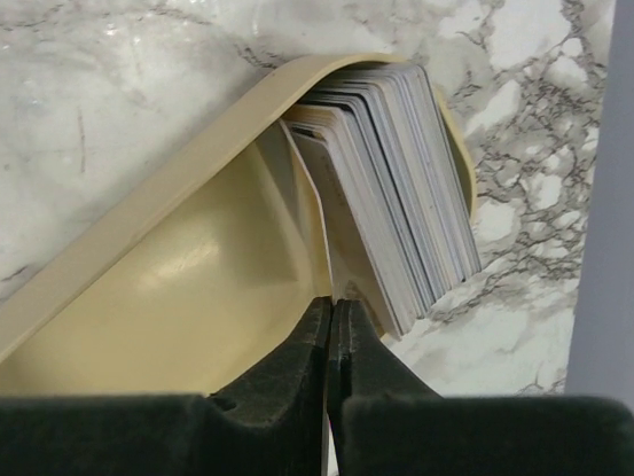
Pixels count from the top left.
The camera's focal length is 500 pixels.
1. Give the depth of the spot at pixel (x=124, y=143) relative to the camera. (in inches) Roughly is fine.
About 7in from the camera.
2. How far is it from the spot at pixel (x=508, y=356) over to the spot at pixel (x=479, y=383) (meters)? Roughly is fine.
Close to 0.03m.
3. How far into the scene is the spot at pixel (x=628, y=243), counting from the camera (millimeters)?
Somewhere near 329mm.
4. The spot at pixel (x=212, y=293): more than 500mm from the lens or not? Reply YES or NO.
NO
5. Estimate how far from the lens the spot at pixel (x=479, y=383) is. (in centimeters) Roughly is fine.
32cm from the camera.
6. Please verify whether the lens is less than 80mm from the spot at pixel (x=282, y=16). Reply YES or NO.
NO
